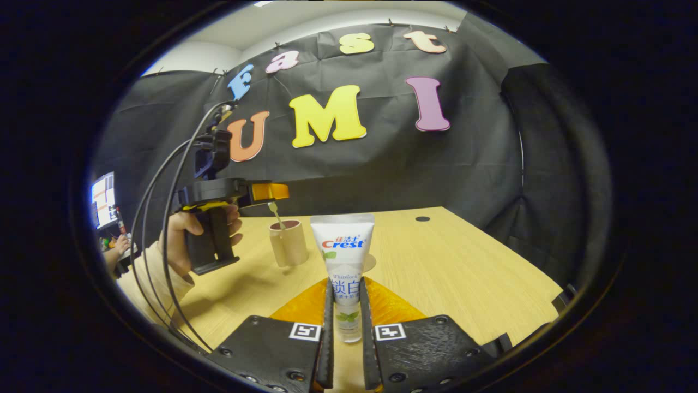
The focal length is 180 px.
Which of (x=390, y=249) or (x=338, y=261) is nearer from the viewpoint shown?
(x=338, y=261)

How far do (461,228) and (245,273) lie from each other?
0.556m

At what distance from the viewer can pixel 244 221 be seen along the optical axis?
709 millimetres

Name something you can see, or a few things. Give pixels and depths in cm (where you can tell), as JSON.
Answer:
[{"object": "upright white toothpaste tube", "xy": [342, 251], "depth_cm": 12.1}, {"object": "toothbrush", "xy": [275, 210]}, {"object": "monitor", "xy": [102, 199]}, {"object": "wooden table", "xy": [458, 267], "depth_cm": 25.0}]

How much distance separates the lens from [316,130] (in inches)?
28.15

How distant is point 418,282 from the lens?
0.239 meters

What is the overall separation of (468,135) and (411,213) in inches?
17.44

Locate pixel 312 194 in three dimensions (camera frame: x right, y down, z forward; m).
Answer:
(-0.165, -0.034, 0.762)

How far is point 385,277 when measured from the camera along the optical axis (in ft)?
0.890

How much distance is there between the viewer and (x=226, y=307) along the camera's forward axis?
0.176m

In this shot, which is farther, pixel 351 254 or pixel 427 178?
pixel 427 178

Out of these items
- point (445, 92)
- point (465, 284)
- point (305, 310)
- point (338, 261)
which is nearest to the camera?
point (305, 310)

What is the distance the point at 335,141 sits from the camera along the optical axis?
70.8cm

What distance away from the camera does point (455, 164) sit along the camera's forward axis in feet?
1.955

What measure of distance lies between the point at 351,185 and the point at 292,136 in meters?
0.384

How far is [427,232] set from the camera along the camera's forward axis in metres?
0.431

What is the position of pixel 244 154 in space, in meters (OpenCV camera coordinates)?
(-0.571, -0.281, 0.788)

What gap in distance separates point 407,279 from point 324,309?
212mm
